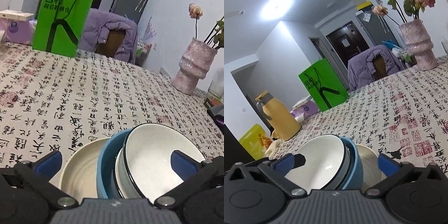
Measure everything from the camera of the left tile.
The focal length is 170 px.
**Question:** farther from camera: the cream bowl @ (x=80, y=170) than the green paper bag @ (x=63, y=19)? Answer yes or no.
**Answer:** no

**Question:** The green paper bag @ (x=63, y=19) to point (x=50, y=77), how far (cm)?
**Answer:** 25 cm

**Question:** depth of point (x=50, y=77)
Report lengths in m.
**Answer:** 0.45 m

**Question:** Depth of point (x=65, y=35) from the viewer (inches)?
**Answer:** 22 in

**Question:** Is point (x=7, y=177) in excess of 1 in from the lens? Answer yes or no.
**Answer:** yes

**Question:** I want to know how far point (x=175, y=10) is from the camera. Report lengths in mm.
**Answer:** 1636 mm

